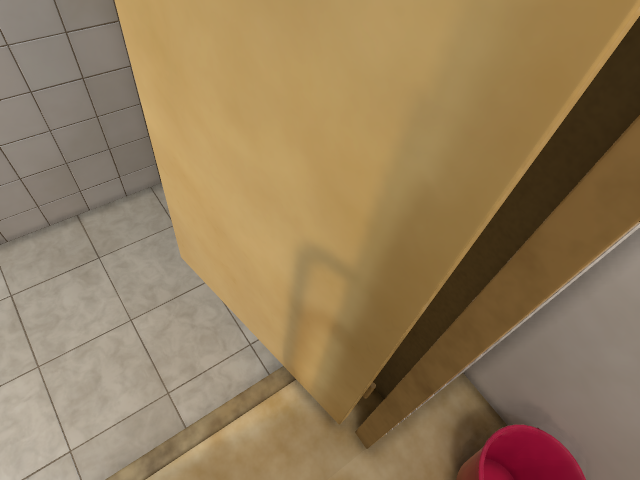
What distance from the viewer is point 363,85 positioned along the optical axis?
0.49 meters

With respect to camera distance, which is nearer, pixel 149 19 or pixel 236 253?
pixel 149 19

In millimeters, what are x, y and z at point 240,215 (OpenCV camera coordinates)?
(-172, -53, 950)

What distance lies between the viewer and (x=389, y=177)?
0.54 m

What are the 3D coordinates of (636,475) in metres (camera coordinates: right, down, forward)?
(0.745, 0.554, 1.034)

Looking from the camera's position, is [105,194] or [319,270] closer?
[319,270]

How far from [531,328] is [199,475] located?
96.2 cm

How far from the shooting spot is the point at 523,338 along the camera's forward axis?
3.770 ft

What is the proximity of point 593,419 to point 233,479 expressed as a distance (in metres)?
0.94

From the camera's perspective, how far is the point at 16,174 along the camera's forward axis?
1.49m

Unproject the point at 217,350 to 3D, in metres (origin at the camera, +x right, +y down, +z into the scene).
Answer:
(-0.357, 0.384, 1.528)

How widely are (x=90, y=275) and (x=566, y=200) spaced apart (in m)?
1.64

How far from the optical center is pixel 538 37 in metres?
0.34

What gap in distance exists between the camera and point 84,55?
1334mm

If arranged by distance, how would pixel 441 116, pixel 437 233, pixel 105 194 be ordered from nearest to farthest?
pixel 441 116
pixel 437 233
pixel 105 194

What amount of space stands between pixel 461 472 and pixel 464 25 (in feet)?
4.03

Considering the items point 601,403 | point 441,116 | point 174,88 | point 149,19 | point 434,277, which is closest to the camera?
point 441,116

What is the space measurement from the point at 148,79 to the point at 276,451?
1022 millimetres

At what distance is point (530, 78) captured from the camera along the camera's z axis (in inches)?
14.06

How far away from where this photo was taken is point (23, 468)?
126.5cm

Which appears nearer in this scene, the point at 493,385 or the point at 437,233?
the point at 437,233

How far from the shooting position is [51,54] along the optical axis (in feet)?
4.19

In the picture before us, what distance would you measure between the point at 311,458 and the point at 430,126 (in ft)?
3.60
